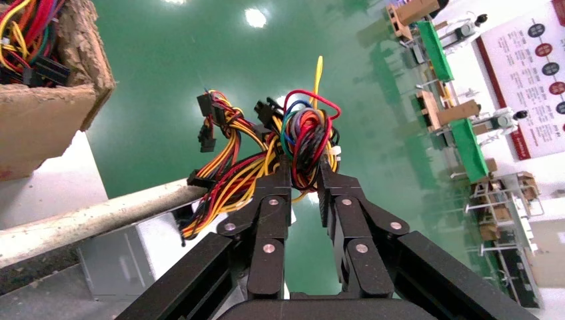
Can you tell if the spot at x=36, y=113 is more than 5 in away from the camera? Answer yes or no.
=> yes
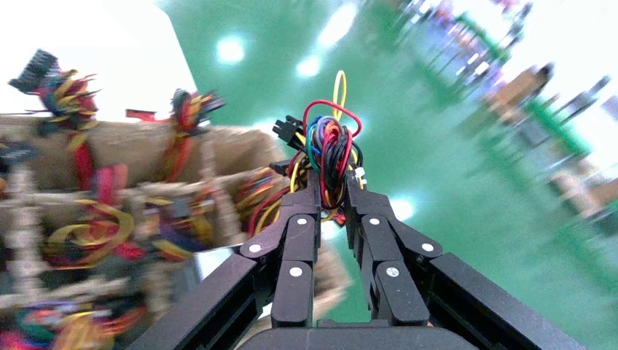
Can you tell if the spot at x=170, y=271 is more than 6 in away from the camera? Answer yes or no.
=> yes
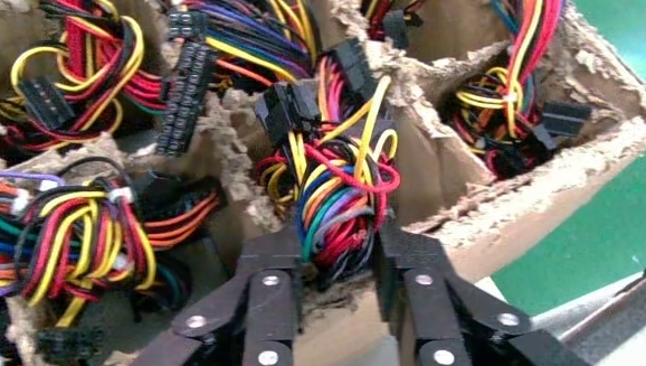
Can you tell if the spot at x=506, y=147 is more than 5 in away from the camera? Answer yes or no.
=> yes
